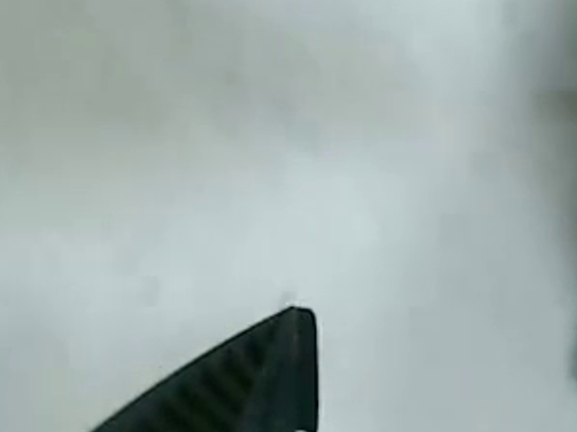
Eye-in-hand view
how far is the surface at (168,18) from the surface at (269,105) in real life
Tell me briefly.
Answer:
Estimated: 1.0 in.
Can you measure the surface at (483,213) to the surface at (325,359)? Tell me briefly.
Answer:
1.8 in or so.
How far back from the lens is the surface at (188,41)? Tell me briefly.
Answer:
Estimated at 6.8 in.
